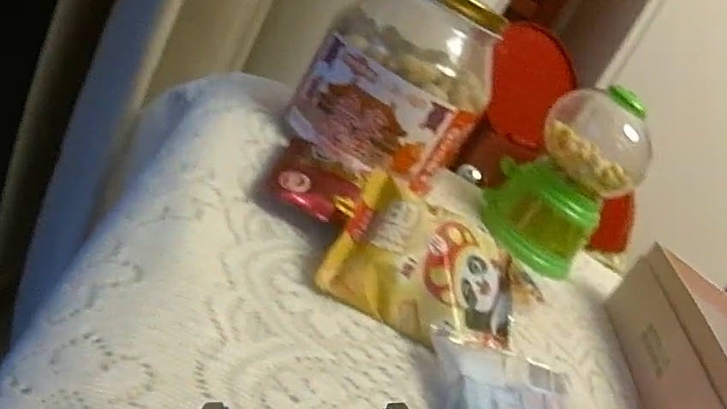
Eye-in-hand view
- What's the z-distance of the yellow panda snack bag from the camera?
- Approx. 29.7 centimeters.
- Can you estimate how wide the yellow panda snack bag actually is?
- Approx. 9.6 centimeters.
